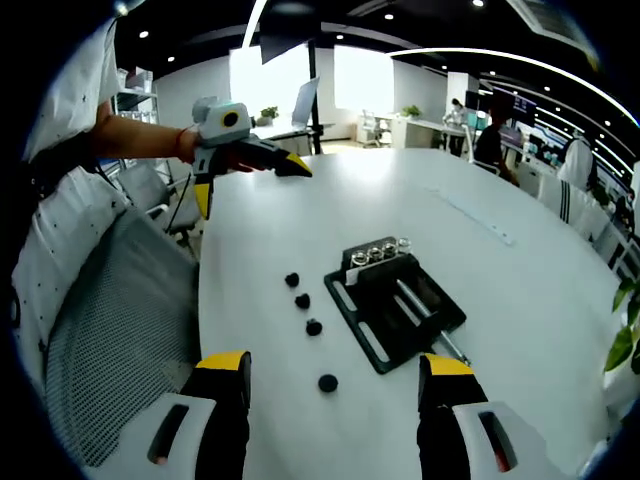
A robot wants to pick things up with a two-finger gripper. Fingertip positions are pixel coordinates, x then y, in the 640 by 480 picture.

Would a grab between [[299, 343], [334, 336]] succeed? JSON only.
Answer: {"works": false, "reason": "misses"}

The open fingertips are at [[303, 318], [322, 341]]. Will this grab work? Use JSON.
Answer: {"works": true}

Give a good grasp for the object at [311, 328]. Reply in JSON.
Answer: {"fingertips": [[297, 331], [331, 326]]}

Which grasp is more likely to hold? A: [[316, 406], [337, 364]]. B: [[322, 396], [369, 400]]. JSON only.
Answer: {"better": "A", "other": "finger_hits_object"}

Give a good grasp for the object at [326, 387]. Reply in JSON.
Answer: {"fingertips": [[308, 386], [348, 382]]}

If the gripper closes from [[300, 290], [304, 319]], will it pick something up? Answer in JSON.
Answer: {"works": true}

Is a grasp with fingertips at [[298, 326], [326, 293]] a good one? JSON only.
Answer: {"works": false, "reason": "slips"}

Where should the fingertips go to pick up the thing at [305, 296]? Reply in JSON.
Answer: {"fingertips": [[290, 320], [315, 287]]}

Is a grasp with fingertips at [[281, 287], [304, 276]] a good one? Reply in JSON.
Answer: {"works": true}

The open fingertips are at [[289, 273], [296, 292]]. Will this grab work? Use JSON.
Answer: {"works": true}

